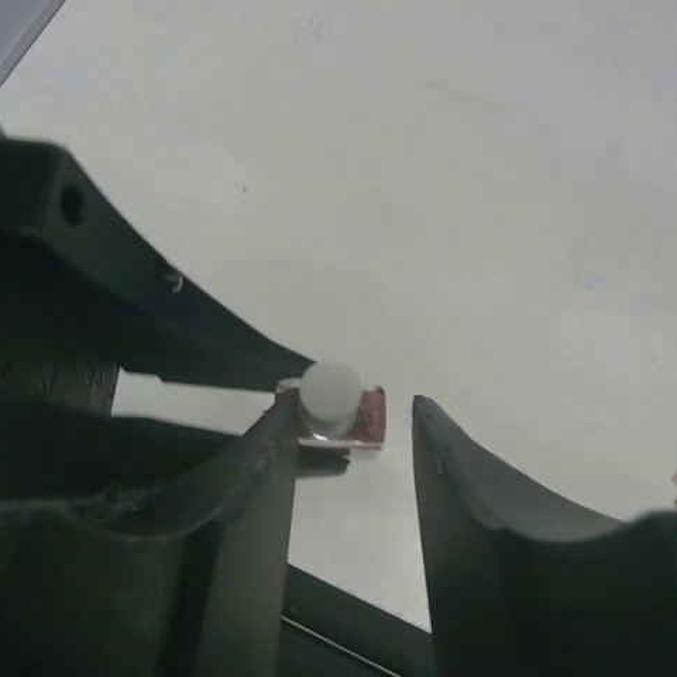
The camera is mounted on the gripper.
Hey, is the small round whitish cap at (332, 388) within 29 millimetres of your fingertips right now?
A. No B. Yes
B
